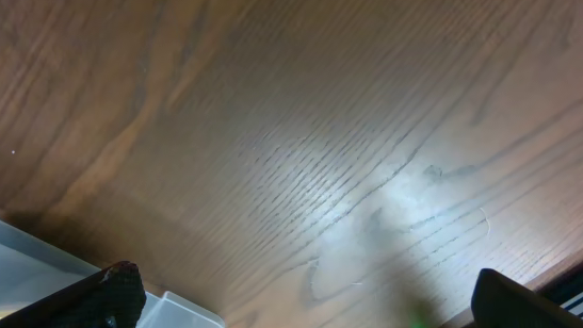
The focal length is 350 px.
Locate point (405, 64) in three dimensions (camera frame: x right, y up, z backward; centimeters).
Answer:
(8.0, 6.9, -23.9)

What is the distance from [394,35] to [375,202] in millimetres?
131

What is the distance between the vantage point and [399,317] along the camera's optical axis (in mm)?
344

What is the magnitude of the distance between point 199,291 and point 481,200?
263mm

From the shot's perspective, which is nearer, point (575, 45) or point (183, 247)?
point (575, 45)

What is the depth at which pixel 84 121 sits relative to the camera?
0.819 feet

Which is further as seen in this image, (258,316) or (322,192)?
(258,316)

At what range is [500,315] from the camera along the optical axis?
0.080m

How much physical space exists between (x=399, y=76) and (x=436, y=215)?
0.420ft

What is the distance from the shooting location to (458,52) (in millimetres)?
236

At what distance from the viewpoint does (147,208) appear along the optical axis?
28.1cm

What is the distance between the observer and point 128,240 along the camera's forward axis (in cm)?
29.4

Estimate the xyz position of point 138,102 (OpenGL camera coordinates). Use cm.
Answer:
(-10.7, 4.3, -24.5)

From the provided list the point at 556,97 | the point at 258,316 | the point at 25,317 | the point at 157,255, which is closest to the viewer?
the point at 25,317

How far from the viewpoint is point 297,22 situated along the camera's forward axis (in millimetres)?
226

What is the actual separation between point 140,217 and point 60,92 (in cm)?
10.9

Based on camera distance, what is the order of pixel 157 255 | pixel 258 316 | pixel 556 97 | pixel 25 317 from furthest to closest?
pixel 258 316
pixel 157 255
pixel 556 97
pixel 25 317

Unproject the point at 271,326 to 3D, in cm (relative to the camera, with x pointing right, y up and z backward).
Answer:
(-2.0, -16.2, -34.3)

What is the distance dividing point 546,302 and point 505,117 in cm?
22.7

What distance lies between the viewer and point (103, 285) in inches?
3.15

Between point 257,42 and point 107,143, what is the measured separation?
133 mm

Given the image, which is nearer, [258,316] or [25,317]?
[25,317]

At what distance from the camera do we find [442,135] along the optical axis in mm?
262
